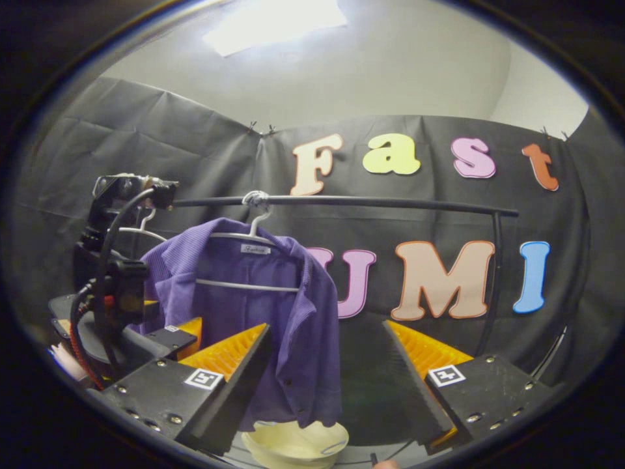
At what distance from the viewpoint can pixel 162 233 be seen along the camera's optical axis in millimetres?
692

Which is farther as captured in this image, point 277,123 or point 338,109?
point 277,123

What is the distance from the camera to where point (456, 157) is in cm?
64.9

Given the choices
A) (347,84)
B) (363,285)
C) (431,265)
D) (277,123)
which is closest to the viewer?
(431,265)

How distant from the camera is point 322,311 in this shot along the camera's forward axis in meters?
0.408

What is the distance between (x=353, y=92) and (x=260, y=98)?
1.855ft

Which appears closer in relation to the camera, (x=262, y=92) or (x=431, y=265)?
(x=431, y=265)

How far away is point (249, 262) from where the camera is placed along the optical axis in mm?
362

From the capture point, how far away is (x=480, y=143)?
1.987ft

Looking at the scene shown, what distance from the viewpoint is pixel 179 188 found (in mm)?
710

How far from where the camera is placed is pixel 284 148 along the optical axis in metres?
1.054

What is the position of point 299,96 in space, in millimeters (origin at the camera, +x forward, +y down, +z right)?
(991, -948, -96)

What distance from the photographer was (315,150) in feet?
3.103

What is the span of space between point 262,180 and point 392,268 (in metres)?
0.787

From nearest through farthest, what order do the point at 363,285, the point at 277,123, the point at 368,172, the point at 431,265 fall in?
the point at 431,265 → the point at 363,285 → the point at 368,172 → the point at 277,123

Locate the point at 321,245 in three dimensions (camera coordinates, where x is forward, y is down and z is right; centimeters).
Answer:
(79.5, 5.0, 3.6)

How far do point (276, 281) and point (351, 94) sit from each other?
118.1 centimetres

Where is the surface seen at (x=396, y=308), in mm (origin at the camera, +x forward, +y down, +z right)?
(617, 283, 282)

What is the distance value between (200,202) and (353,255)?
1.742ft

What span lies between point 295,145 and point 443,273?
3.199 ft

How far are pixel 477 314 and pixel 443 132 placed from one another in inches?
34.27

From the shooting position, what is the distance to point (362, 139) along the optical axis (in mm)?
867

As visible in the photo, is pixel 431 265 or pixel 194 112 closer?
pixel 431 265
